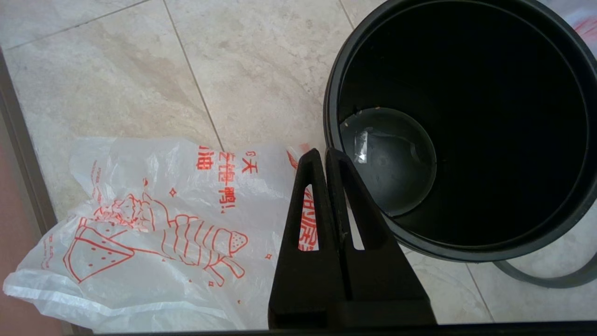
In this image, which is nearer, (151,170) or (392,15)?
(392,15)

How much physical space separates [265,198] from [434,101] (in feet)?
0.949

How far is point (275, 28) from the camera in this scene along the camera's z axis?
22.18 inches

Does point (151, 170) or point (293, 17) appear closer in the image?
point (151, 170)

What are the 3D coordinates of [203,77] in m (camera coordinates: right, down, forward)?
(-0.172, -0.170, 0.549)

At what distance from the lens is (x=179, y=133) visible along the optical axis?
53.4 centimetres

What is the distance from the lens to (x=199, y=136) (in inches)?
21.02

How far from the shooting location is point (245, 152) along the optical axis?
399 millimetres

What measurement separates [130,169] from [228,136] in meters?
0.172

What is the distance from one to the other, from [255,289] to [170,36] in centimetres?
46.6

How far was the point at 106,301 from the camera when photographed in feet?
1.345

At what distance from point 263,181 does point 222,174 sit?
0.168 feet

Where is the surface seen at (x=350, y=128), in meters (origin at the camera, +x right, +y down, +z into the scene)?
(0.086, -0.073, 0.509)

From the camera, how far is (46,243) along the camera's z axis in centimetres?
41.9

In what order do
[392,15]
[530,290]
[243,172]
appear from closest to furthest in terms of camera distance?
[392,15] < [243,172] < [530,290]

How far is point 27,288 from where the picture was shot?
395 millimetres

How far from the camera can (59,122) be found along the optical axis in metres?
0.528

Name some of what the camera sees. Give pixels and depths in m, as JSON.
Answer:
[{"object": "new bag", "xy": [154, 224], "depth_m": 0.409}]
